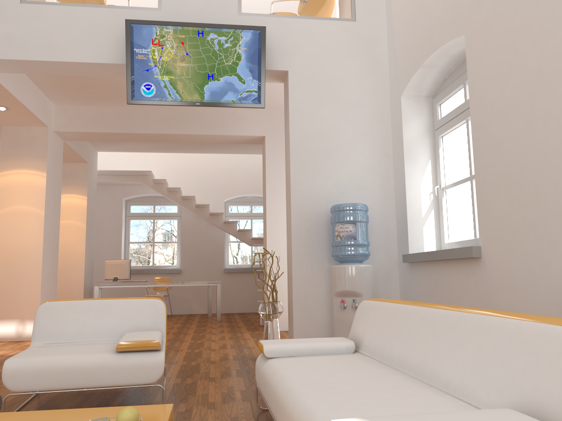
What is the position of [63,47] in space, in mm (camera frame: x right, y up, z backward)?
(-2197, 1652, -4926)

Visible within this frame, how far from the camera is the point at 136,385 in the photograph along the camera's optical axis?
295 centimetres

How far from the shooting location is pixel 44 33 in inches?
194

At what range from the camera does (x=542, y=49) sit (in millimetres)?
2842

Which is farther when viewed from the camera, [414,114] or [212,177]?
[212,177]

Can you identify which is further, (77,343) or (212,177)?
(212,177)

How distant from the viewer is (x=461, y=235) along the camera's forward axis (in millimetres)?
4892

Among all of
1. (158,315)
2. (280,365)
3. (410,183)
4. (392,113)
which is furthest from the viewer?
(392,113)

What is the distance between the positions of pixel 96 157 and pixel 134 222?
3.52m

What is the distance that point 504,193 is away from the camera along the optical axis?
10.6 feet

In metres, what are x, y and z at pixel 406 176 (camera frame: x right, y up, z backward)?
(1.27, 0.34, -4.90)

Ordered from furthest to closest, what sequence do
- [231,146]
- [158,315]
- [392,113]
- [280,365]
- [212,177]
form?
[212,177], [231,146], [392,113], [158,315], [280,365]

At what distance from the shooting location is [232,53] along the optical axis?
4.95 meters

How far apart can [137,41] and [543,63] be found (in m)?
3.64

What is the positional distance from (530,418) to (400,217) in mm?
3816

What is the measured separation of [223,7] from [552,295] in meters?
4.21

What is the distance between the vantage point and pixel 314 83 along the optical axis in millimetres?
5231

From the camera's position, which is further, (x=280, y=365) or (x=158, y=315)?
(x=158, y=315)

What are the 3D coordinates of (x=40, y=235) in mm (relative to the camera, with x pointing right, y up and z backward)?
(-3347, -356, -6785)

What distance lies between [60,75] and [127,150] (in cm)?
371

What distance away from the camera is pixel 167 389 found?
3549 millimetres

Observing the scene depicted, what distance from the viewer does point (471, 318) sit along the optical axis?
1816 mm

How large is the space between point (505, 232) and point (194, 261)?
8.66 meters
